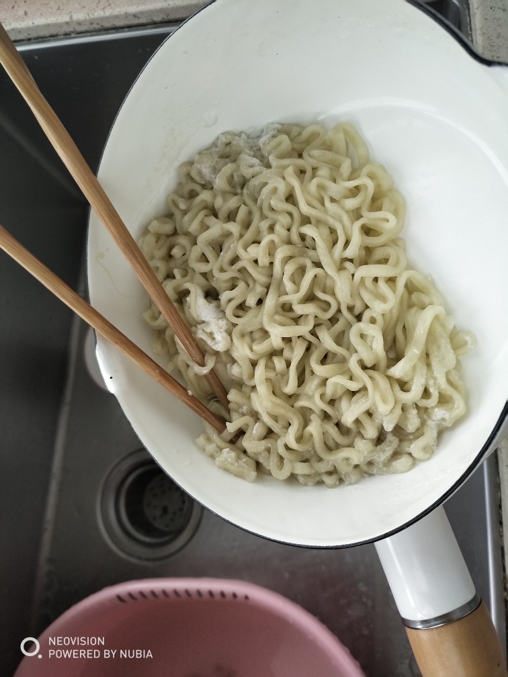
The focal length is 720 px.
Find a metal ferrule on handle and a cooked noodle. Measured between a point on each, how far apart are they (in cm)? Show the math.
Metal ferrule on handle: at (427, 573), depth ~ 24.1 cm
Cooked noodle: at (306, 308), depth ~ 26.2 cm
Offset across the image ~ 9.9 cm
Depth offset = 26.2 - 24.1 = 2.1 cm
Straight-line distance = sqrt(offset across the image**2 + depth offset**2) = sqrt(9.9**2 + 2.1**2) = 10.1 cm
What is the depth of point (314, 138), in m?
0.28
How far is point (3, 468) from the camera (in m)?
0.31
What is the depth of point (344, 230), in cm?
26.7
